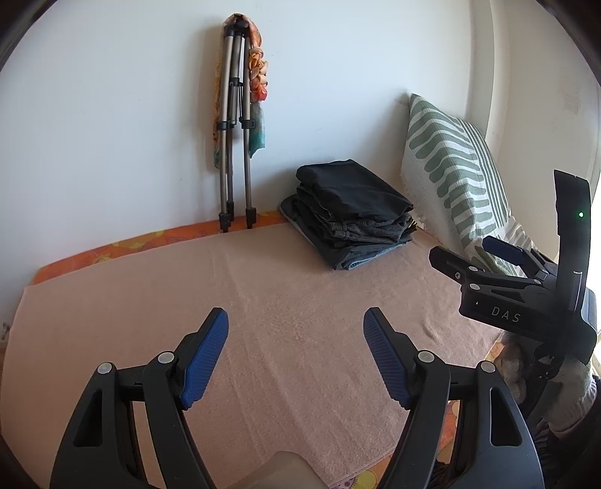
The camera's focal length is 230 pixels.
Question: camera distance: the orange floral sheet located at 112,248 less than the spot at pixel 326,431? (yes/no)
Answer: no

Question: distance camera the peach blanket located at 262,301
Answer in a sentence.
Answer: Relative to the camera, the peach blanket located at 262,301 sits at a depth of 374 mm.

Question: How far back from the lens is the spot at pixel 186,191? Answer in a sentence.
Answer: The distance from the camera to the spot at pixel 186,191 is 505 mm.

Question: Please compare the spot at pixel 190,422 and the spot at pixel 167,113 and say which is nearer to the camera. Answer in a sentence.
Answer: Of the spot at pixel 167,113 and the spot at pixel 190,422, the one nearer the lens is the spot at pixel 190,422.

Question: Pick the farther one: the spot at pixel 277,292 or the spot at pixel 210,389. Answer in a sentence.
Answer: Between the spot at pixel 277,292 and the spot at pixel 210,389, the more distant from the lens is the spot at pixel 277,292.

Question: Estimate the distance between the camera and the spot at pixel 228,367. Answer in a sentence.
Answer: The depth of the spot at pixel 228,367 is 270 mm.

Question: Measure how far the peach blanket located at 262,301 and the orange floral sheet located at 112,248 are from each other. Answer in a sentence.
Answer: The distance separating the peach blanket located at 262,301 and the orange floral sheet located at 112,248 is roughly 429 mm.

